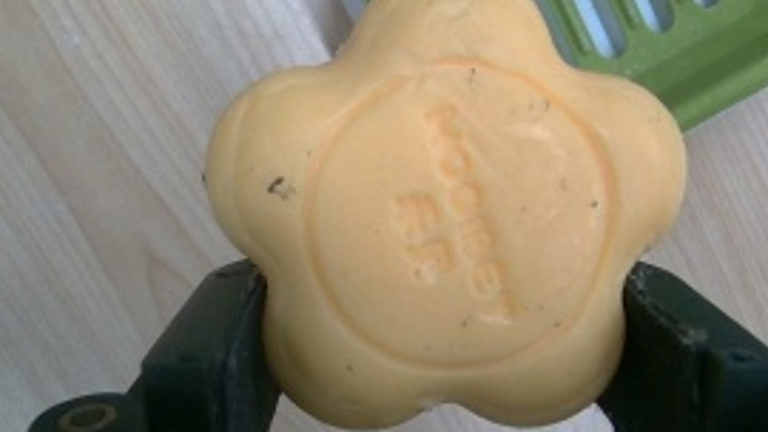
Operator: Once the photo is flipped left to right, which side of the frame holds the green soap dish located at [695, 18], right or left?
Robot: Left
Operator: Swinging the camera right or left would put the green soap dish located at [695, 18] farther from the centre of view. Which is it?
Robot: Left
